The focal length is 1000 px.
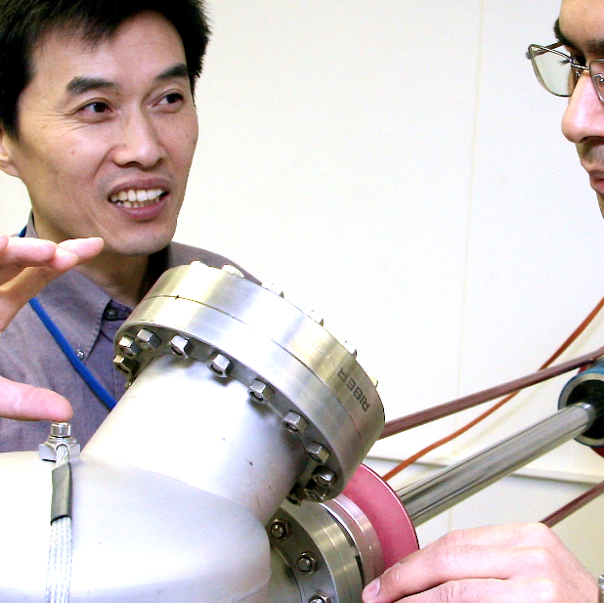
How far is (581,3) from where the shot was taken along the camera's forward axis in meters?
1.03

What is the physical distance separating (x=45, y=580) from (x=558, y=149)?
218cm

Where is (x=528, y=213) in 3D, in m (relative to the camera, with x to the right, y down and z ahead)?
(0.56, -0.22, 2.47)

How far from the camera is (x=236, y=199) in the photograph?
2729 millimetres

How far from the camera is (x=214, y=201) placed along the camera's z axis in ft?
9.01

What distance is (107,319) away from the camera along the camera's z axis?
1385 millimetres

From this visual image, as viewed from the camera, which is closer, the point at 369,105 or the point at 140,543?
the point at 140,543

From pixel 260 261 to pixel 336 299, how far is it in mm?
235

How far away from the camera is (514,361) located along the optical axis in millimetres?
2514

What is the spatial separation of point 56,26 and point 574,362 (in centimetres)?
104

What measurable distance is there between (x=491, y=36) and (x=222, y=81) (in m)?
0.72

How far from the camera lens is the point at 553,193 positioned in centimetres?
245

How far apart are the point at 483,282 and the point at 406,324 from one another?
0.76 ft

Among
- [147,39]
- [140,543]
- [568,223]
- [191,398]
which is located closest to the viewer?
[140,543]

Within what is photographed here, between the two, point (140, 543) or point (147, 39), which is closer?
point (140, 543)

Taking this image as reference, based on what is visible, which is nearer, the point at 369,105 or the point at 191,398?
the point at 191,398

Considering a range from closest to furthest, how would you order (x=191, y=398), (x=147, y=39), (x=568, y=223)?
(x=191, y=398), (x=147, y=39), (x=568, y=223)

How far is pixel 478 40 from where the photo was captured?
8.15 feet

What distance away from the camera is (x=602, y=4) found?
1.01 metres

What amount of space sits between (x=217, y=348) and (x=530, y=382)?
46.5 inches

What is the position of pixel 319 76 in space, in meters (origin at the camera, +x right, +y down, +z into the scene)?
(0.04, -0.59, 2.62)

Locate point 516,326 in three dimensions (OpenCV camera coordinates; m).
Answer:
(0.54, 0.06, 2.51)

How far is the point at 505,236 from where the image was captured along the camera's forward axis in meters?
2.50
